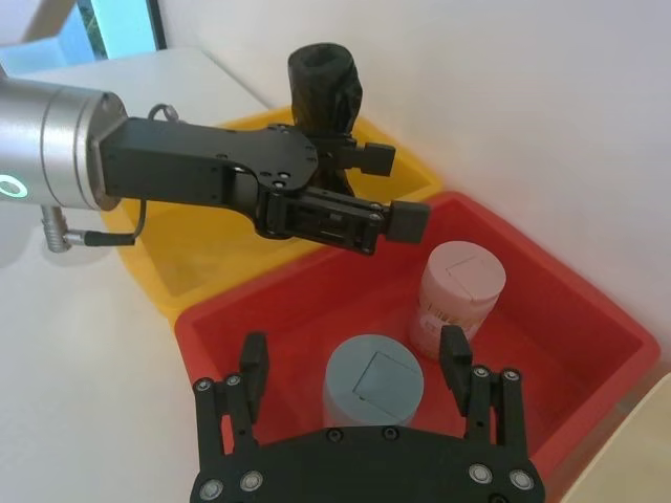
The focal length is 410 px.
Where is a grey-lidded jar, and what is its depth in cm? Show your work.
Location: (372, 383)
Edges: (325, 379), (424, 379)
Apparent span = 424 - 325 = 99 px
Physical span ~ 4.9 cm
Depth = focal length * physical span / apparent span = 410 * 4.9 / 99 = 20.3 cm
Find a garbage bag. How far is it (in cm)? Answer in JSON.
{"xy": [326, 88], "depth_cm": 27.0}
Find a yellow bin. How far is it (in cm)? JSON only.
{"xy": [211, 246], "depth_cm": 36.5}
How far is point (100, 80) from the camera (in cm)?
55.4
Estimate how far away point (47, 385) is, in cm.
27.7
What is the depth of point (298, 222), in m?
0.182
